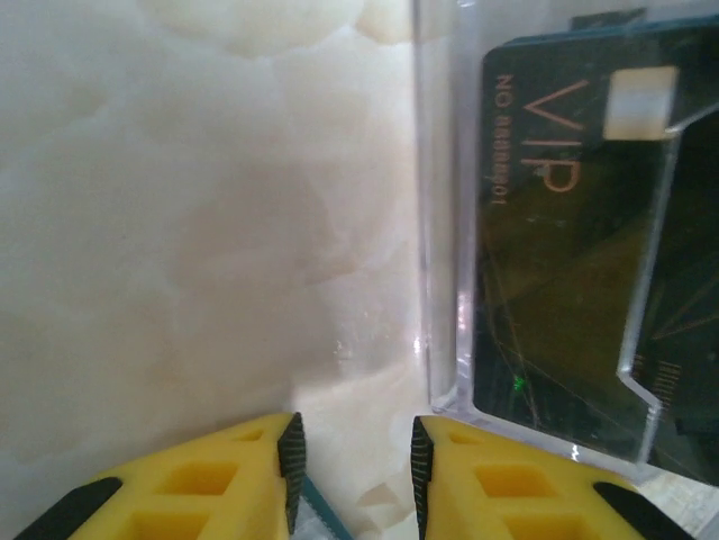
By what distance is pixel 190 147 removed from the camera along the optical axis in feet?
0.218

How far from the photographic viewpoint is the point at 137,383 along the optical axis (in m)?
0.073

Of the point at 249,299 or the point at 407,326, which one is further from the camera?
the point at 407,326

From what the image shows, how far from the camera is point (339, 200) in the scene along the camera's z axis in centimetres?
8.4

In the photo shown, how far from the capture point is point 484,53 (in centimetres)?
8.7

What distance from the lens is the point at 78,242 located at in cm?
6.2

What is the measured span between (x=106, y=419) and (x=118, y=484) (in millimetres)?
14

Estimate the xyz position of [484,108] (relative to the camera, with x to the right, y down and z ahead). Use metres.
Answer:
(0.027, -0.033, 0.089)

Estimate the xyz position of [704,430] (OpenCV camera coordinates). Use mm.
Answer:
(68, 30, 84)

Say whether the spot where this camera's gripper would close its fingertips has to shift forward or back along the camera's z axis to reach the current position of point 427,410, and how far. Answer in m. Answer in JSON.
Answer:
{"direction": "forward", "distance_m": 0.026}

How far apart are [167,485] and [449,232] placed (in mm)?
75

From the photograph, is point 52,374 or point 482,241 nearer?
point 52,374

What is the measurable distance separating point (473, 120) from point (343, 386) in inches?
2.51

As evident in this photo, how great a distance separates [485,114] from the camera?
89 millimetres

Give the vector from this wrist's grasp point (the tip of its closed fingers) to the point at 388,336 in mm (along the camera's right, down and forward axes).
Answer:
(8, -20, 9)

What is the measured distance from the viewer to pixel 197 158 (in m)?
0.067

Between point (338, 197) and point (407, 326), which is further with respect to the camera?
point (407, 326)

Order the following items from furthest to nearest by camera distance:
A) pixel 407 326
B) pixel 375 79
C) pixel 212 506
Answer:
pixel 407 326 > pixel 375 79 > pixel 212 506

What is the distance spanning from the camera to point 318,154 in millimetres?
78

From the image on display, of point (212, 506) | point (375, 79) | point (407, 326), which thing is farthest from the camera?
point (407, 326)

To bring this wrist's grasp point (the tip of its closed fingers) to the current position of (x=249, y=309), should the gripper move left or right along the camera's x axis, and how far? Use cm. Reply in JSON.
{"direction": "left", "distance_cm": 1.9}

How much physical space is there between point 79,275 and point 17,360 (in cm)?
1.5

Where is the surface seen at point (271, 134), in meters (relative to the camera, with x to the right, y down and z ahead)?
(-0.013, -0.023, 0.073)

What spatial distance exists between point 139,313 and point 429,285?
6.3 centimetres

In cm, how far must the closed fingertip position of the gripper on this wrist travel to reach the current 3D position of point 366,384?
1.3

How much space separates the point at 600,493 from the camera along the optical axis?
61 mm

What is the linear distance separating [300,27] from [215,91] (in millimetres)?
18
